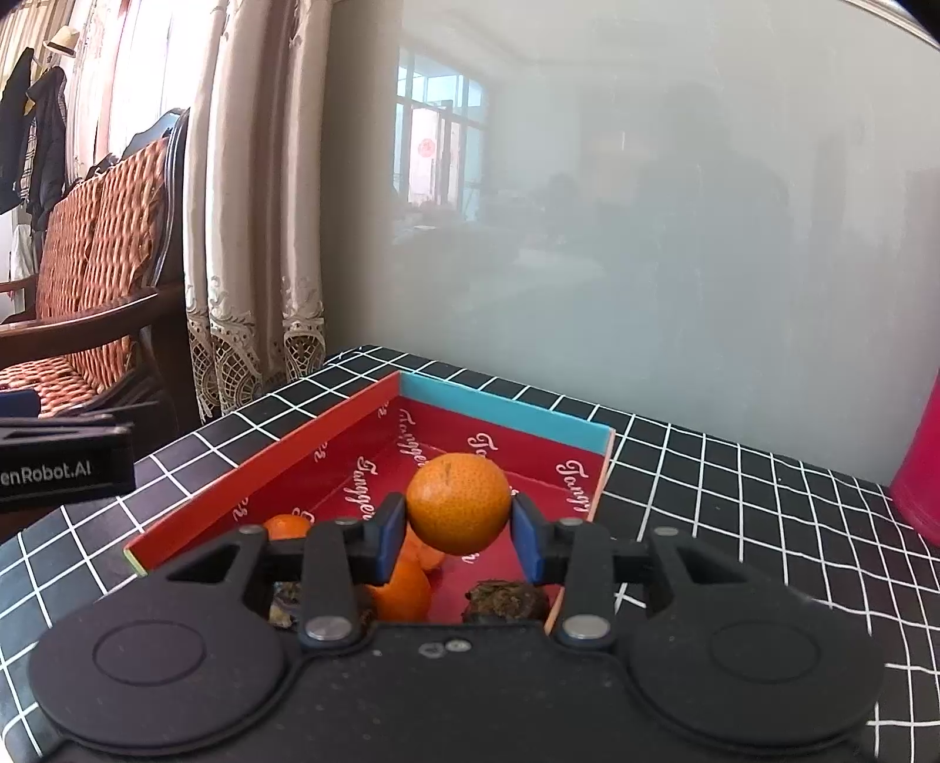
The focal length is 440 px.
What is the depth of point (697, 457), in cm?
35.7
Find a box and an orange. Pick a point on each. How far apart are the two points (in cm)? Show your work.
Box: at (360, 451), depth ≈ 30.7 cm
Orange: at (458, 496), depth ≈ 12.7 cm
Offset in the image plane ≈ 7.1 cm
Depth offset = 30.7 - 12.7 = 18.0 cm
Total distance = √(offset in the image plane² + depth offset²) = √(7.1² + 18.0²) = 19.3 cm
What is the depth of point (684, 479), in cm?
32.4
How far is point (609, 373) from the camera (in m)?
0.462
